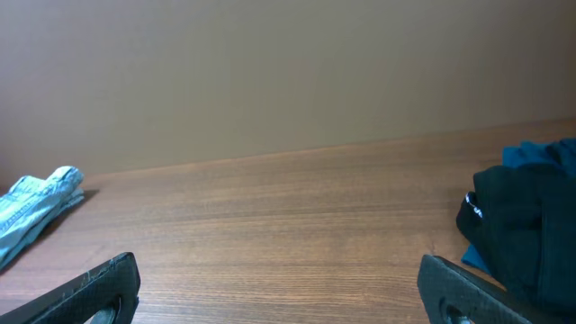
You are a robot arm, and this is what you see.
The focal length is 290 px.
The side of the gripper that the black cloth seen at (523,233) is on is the right.
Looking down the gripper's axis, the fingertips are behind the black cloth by 155 millimetres.
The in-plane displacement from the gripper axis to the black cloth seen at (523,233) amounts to 230 millimetres right and 109 millimetres down.
